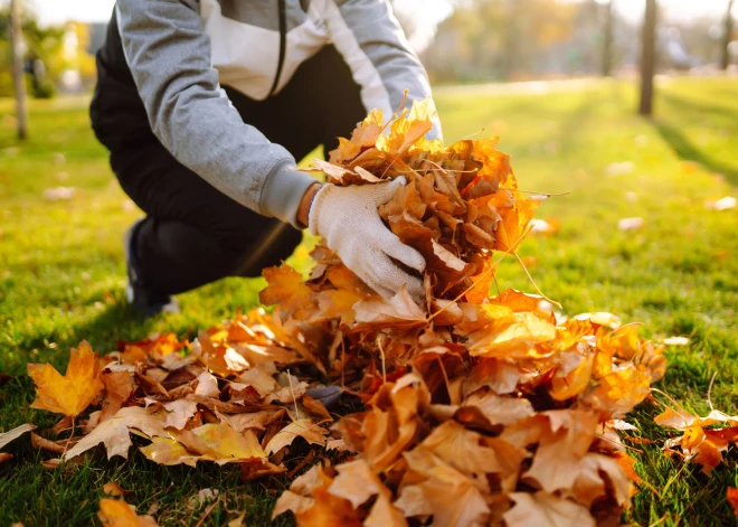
| the yellow leaf at pixel (223, 443) camera range | 111 centimeters |
| the yellow leaf at pixel (223, 443) to the maple leaf at pixel (119, 432) straight line | 14 centimeters |
| true distance the person's shoe at pixel (140, 284) to the white glove at pixel (366, 235) | 74 centimeters |
